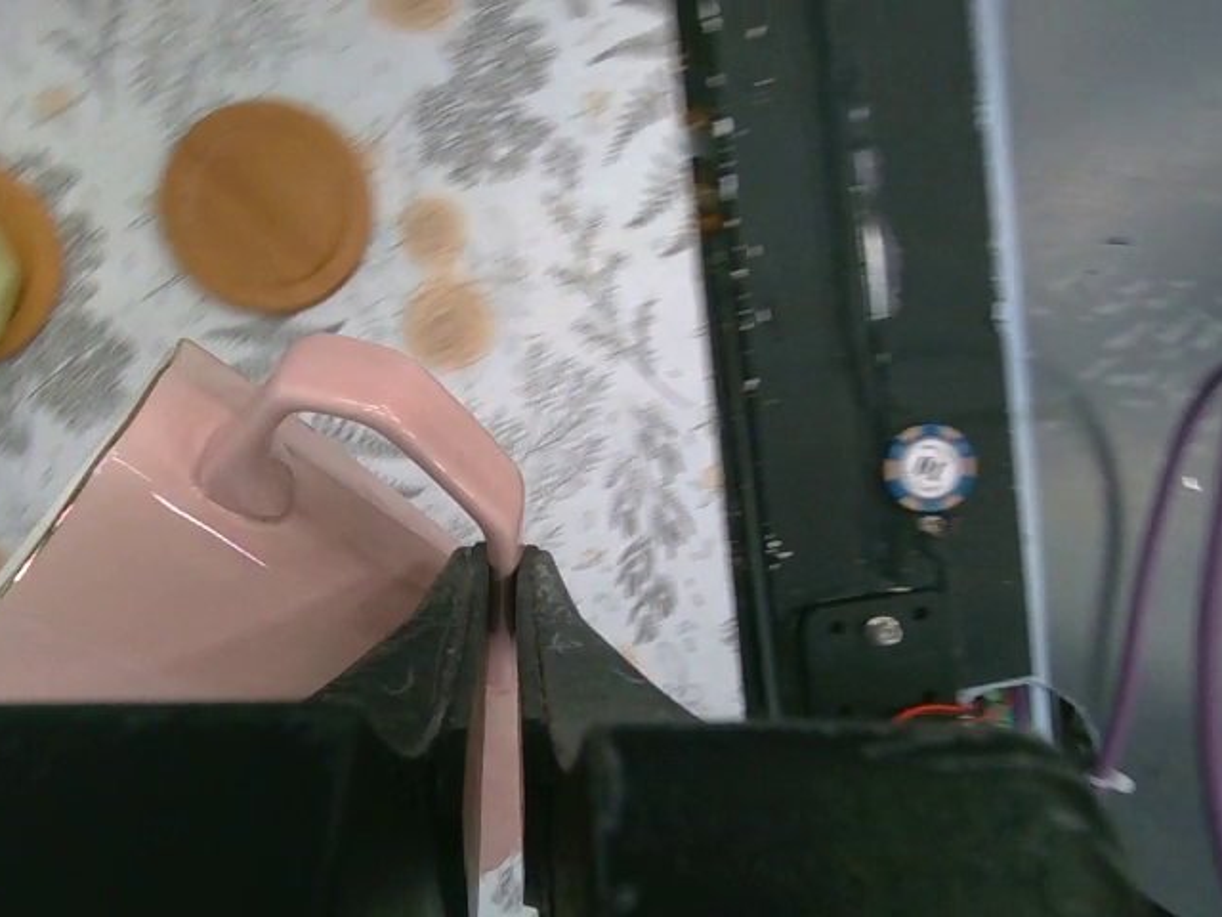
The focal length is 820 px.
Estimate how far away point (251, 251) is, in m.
0.35
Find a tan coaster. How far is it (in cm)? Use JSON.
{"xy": [264, 186], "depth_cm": 34.8}
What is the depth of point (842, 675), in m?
0.38
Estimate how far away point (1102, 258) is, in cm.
37.2
